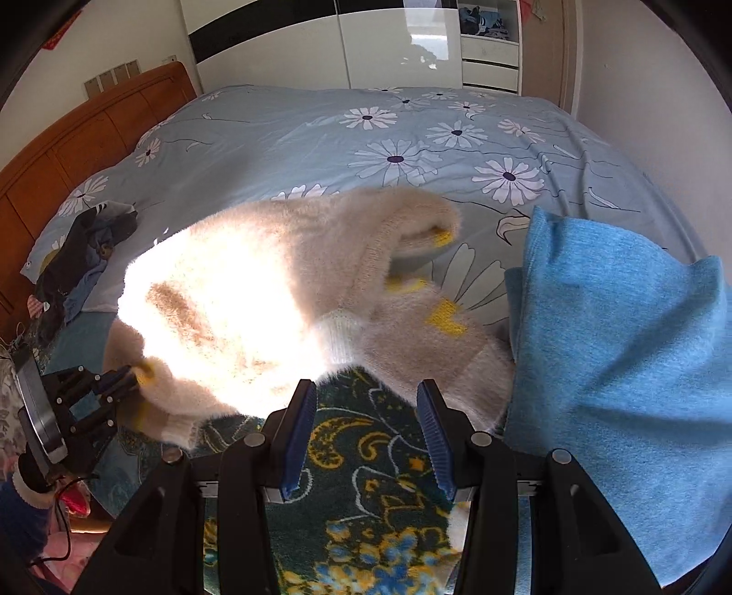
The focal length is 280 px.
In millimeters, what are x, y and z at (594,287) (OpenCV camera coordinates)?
(127, -15, 116)

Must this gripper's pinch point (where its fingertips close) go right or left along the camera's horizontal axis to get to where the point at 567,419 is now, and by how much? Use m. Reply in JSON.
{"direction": "right", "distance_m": 0.082}

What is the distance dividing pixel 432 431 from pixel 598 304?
0.362ft

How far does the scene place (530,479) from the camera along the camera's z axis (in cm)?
6.1

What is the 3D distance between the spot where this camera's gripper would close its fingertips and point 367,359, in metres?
0.111

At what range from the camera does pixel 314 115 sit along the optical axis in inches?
32.13

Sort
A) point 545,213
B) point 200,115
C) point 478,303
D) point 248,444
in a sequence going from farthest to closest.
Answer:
point 200,115
point 478,303
point 545,213
point 248,444

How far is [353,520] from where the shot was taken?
0.180 m

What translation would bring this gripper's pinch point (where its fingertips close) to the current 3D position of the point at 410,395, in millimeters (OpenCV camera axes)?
(36, 30, 93)

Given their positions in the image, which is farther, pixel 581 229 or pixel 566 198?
pixel 566 198

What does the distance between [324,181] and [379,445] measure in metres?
0.433

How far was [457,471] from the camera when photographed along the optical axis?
6.7 cm

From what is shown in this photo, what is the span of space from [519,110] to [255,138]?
0.958 metres

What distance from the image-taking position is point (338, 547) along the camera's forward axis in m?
0.167

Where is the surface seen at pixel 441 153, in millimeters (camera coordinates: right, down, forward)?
(154, -323, 481)

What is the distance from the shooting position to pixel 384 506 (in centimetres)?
18.4

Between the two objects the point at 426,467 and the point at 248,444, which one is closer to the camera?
the point at 248,444

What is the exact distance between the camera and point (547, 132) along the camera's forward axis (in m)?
0.543

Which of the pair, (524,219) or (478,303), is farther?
(524,219)

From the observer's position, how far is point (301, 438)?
3.39 inches

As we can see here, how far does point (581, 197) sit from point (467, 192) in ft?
0.687

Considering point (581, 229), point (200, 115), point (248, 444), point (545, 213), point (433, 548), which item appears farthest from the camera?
point (200, 115)

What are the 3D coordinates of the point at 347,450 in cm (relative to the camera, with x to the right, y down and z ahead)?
(-1.4, 11.3, 21.5)

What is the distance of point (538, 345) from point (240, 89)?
175.1 cm

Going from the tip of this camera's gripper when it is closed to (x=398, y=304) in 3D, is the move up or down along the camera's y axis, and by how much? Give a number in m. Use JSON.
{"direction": "up", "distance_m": 0.045}

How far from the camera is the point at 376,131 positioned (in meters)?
0.622

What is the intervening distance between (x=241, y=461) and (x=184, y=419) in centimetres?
23.3
